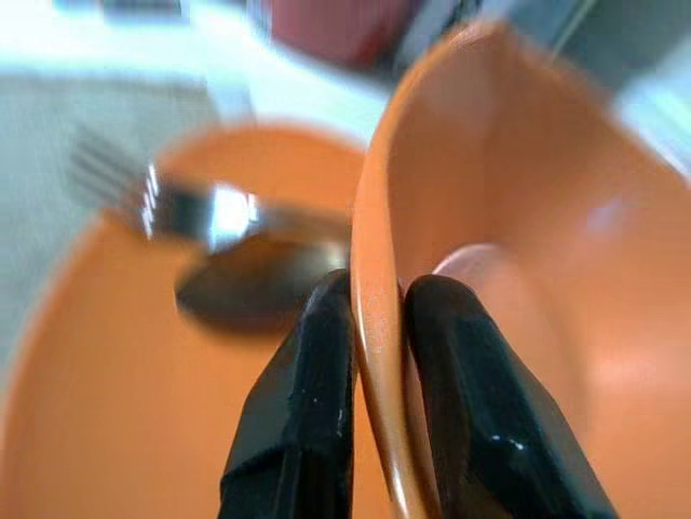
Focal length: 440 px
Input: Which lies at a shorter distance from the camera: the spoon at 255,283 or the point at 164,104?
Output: spoon at 255,283
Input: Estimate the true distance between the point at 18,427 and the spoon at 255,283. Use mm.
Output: 79
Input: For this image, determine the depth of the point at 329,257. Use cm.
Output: 17.7
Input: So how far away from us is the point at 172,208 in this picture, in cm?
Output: 16.4
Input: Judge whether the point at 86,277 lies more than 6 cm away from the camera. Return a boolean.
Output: true
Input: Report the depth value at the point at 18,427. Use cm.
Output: 11.3
